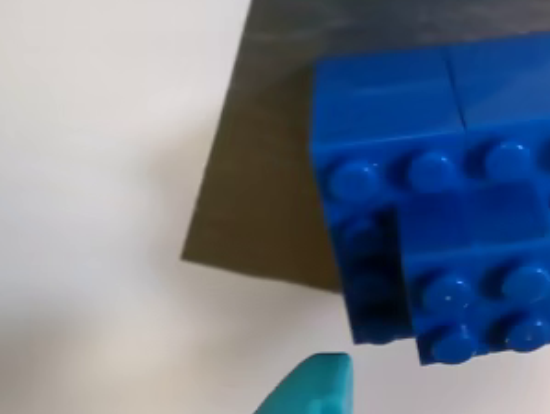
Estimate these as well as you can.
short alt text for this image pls Blue toy bricks beside a dark sheet
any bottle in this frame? No, there's no bottle in view.
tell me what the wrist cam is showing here Blue studded toy bricks joined together sit by a dark flat sheet on a white surface, with a teal tip poking in at the bottom edge.
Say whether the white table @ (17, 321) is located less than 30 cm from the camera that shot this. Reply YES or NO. YES.
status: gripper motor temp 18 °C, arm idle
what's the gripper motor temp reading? The gripper motor is at 18 °C.
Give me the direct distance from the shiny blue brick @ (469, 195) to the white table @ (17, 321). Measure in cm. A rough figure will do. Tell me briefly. Just about 7 cm.
